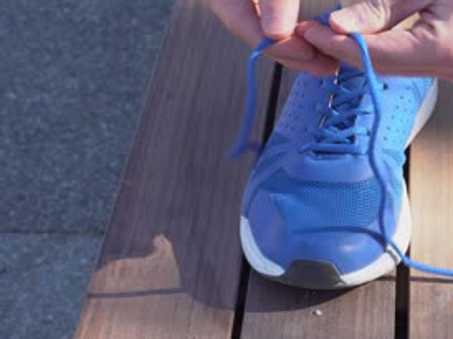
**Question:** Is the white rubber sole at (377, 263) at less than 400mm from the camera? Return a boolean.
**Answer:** False

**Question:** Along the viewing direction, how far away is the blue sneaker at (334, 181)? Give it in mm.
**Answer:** The blue sneaker at (334, 181) sits about 1043mm away.

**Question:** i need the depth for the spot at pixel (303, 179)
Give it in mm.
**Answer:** Depth: 1049mm.

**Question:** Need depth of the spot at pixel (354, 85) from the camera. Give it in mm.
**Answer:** I'd say 1105mm.

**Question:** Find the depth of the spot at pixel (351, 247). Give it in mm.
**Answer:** Maybe 1014mm.

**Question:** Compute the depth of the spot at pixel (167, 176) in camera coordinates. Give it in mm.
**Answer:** 1106mm.

